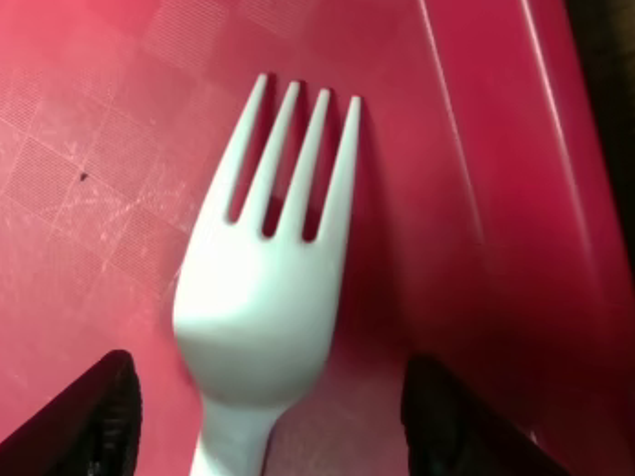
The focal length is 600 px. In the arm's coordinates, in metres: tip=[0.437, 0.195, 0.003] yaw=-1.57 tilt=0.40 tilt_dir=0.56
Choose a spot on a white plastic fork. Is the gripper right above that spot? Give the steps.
White plastic fork: at (268, 255)
Where the gripper would land: (269, 379)
Error right in the picture ~ 0.000 m
Error up in the picture ~ 0.020 m
Picture right, in the arm's axes = (cos(yaw), sin(yaw)) = (cos(-1.57), sin(-1.57)) = (0.001, -1.000)
Picture up, in the arm's axes = (-sin(yaw), cos(yaw)) = (1.000, 0.001)
Move = error right * picture right + error up * picture up = 0.000 * (0.001, -1.000) + 0.020 * (1.000, 0.001) = (0.020, 0.000) m
New position = tip + move = (0.437, 0.195) + (0.020, 0.000) = (0.457, 0.195) m
Distance to move = sqrt(0.020**2 + 0.000**2) = 0.02000 m
Lined up (within 0.02 m)? 0.02000 >= 0.02, so no
